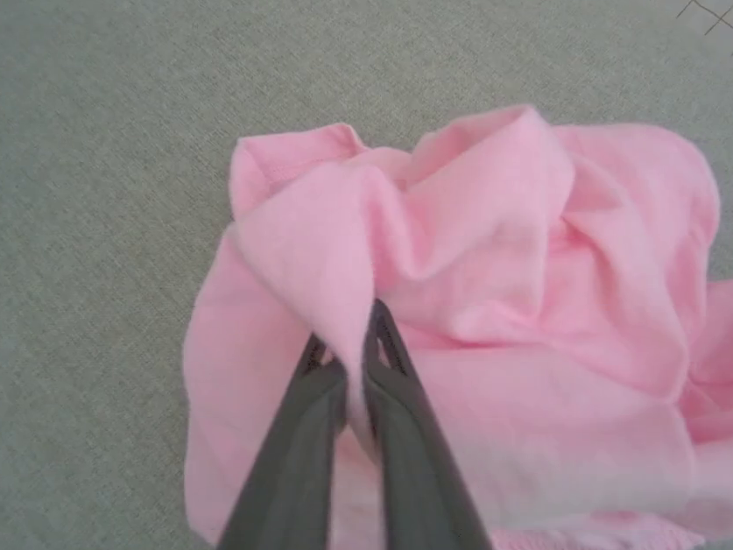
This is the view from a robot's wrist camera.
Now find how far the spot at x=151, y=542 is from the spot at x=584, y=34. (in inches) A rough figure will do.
12 inches

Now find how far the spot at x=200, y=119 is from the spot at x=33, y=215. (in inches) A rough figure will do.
3 inches

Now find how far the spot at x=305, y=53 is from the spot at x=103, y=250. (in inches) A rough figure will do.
5 inches

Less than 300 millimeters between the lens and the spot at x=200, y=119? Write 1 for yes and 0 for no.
1

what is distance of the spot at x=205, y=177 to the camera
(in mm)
175 millimeters

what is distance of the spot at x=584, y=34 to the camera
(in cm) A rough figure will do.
23 centimeters

